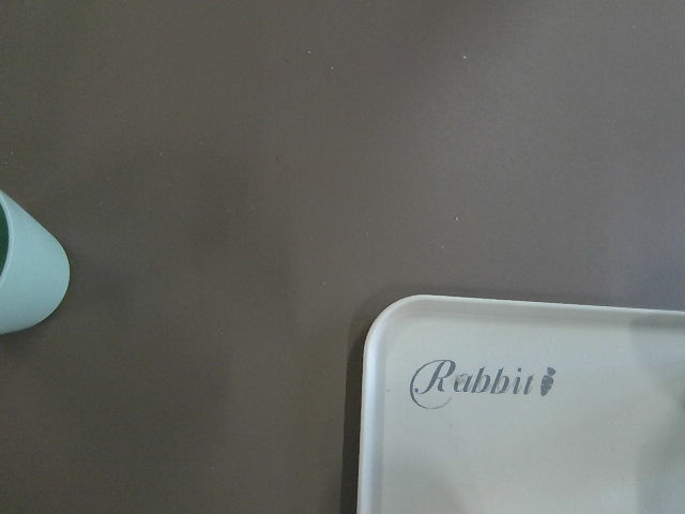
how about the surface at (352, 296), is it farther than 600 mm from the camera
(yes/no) no
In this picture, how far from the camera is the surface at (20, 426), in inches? roughly 10.0 in
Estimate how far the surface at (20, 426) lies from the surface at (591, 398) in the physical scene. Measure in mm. roughly 315 mm
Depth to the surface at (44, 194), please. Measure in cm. roughly 27.4 cm
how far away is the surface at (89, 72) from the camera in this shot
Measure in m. roughly 0.288 m
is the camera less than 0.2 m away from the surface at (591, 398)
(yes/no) no
